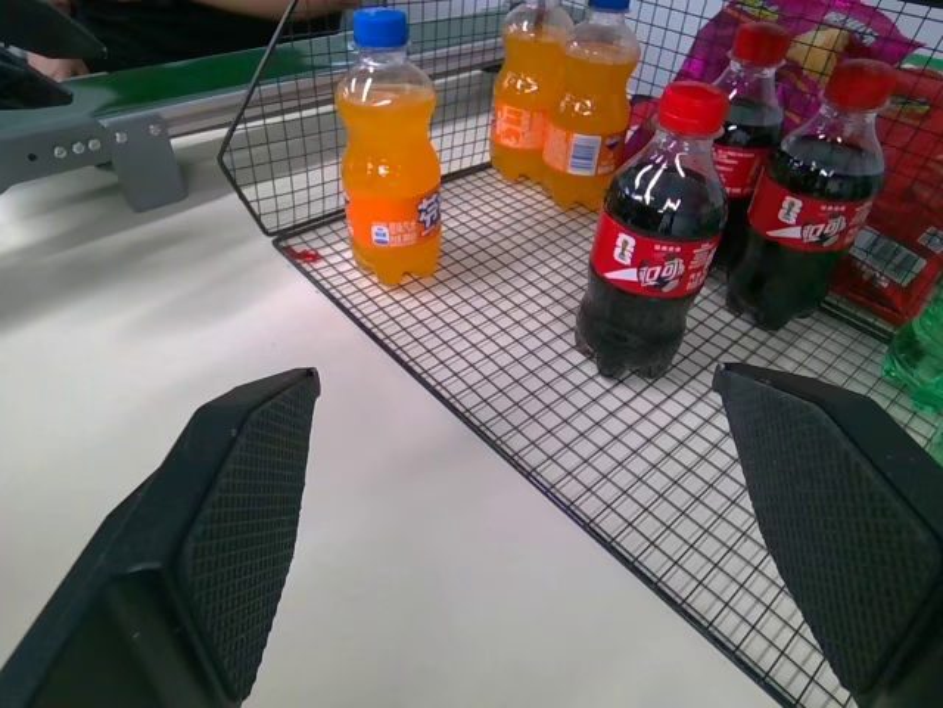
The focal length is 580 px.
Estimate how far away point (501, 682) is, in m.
0.211
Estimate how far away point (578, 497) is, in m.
0.275
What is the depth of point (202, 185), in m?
0.485
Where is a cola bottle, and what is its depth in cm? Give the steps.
Location: (651, 238)
Edges: (622, 376), (695, 84)
Span in pixels = √((695 - 622)² + (376 - 84)²) = 301 px
Physical span ≈ 15.4 cm
Distance = focal length × physical span / span in pixels = 580 × 15.4 / 301 = 29.7 cm
